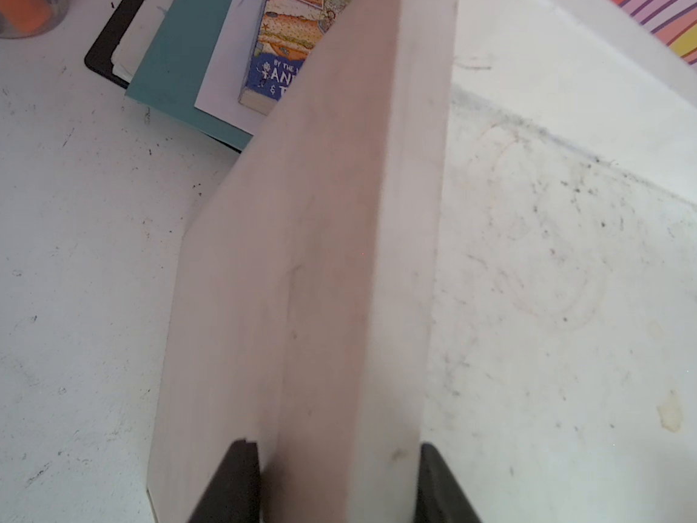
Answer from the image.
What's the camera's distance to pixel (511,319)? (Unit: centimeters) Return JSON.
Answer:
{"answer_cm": 12.9}
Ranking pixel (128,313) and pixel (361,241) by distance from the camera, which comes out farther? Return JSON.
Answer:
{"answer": "pixel (128,313)"}
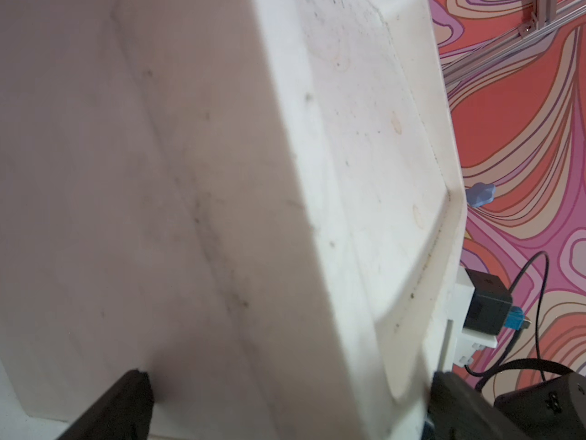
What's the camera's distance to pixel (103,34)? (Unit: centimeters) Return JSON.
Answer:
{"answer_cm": 6.4}
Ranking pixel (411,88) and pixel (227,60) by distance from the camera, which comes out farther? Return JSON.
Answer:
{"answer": "pixel (411,88)"}
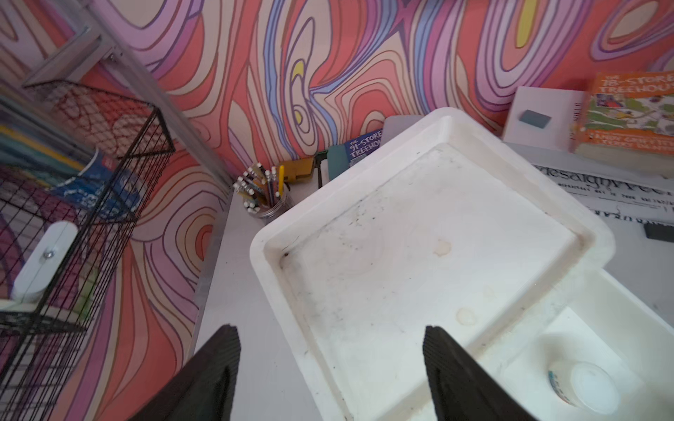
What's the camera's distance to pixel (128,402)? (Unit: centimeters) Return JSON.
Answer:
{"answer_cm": 39.1}
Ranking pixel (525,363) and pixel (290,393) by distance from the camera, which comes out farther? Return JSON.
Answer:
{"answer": "pixel (290,393)"}
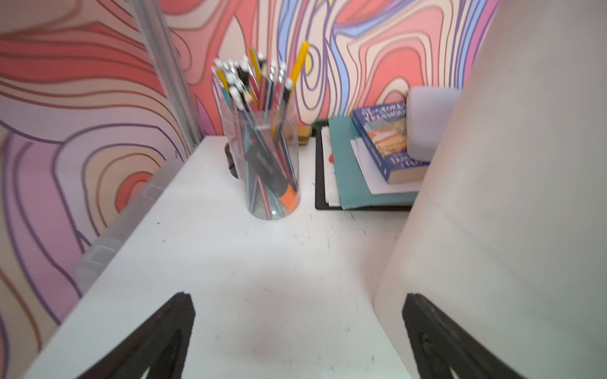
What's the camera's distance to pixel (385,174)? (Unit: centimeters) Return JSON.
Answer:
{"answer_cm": 31.3}
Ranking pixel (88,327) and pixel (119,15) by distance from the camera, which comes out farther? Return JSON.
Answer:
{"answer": "pixel (119,15)"}
